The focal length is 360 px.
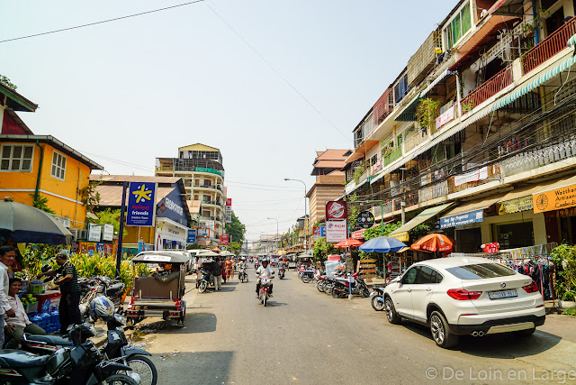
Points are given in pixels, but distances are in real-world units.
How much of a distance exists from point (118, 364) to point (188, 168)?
6760 centimetres

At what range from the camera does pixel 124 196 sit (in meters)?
11.9

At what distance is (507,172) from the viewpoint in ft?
45.9

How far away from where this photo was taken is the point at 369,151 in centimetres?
3391

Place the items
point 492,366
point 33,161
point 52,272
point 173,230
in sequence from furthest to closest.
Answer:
1. point 173,230
2. point 33,161
3. point 52,272
4. point 492,366

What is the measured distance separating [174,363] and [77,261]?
26.1 feet

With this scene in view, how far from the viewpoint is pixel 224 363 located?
5855mm

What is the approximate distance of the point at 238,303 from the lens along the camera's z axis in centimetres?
1383

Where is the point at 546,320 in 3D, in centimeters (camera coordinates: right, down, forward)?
(594, 294, 820)

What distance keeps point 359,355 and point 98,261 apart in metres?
10.1

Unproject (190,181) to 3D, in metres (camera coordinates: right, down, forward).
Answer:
(-18.80, -2.08, 68.75)

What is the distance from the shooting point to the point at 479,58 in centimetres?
1639

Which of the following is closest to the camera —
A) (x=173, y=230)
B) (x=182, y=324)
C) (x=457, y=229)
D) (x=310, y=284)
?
(x=182, y=324)

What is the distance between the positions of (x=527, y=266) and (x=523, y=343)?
4.01 meters

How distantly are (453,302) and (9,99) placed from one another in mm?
17971

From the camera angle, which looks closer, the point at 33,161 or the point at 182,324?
the point at 182,324

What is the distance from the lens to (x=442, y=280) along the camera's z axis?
6859 millimetres

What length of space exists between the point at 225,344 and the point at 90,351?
340 centimetres

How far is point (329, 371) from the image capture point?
210 inches

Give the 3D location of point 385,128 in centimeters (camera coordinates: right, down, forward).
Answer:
(755, -494, 2761)

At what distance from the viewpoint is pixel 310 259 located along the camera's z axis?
158ft

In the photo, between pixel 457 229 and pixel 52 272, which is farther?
pixel 457 229

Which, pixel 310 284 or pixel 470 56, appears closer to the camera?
pixel 470 56
